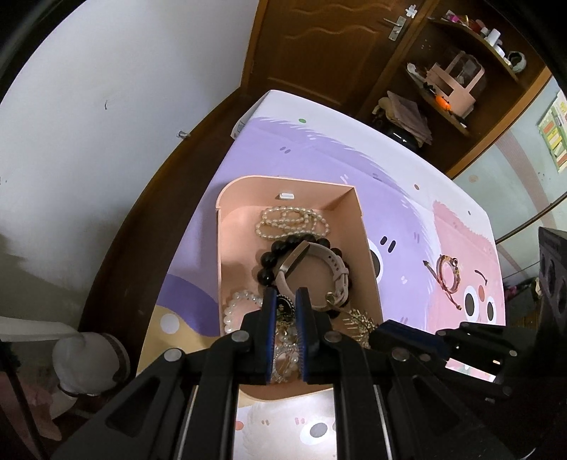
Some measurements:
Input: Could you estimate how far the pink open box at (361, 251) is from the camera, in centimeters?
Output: 19.2 centimeters
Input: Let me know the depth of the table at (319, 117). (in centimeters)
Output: 33.1 centimeters
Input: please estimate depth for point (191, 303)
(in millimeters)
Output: 171 millimeters
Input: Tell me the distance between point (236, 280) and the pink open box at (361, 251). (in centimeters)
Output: 11.6 centimeters
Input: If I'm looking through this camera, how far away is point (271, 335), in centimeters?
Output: 8.4 centimeters
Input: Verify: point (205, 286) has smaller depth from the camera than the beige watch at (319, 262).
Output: Yes
